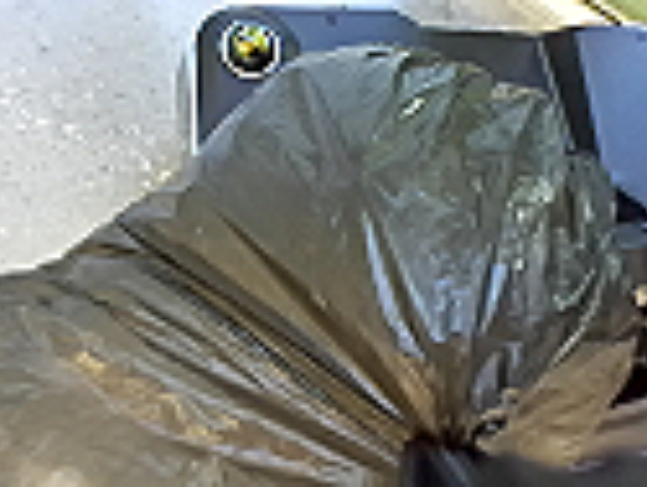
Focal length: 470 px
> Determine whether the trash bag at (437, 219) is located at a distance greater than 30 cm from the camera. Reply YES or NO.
NO.
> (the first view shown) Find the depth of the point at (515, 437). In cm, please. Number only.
13.2
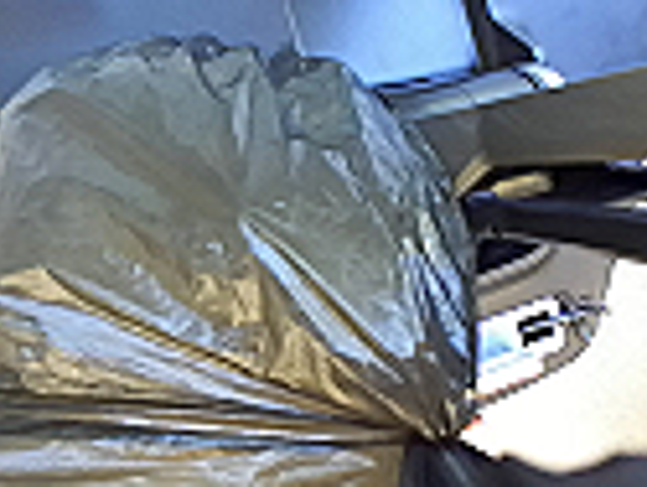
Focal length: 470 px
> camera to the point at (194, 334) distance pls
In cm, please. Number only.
12.9
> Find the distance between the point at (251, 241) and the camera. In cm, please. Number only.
13.6
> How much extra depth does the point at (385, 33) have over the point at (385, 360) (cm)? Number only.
32.9
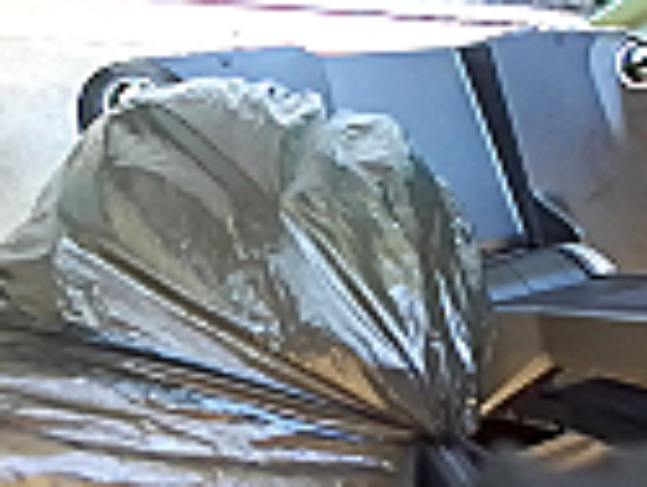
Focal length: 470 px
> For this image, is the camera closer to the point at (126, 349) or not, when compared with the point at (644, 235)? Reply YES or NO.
YES.
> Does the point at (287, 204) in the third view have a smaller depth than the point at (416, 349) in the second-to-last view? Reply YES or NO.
NO.
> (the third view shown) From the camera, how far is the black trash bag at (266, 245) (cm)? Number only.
14.9
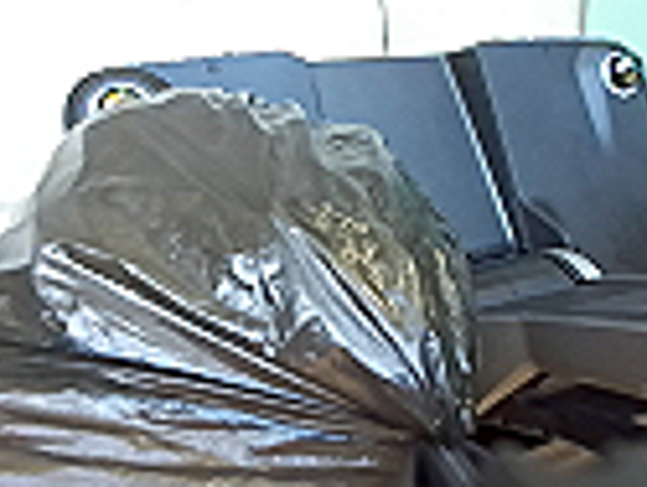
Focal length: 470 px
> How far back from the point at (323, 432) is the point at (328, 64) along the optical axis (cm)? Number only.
39.6
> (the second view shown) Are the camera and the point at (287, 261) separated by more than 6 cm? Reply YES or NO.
YES.
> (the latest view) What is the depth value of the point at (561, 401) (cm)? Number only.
22.8
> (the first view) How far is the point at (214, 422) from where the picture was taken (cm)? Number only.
12.7
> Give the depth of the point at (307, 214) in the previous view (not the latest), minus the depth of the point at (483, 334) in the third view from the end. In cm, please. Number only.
-30.3
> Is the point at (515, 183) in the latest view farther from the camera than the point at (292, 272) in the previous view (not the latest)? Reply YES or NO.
YES.
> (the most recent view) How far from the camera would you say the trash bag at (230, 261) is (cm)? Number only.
14.5
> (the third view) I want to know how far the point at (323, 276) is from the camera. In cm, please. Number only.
14.2
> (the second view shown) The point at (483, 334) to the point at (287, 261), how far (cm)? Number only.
37.4
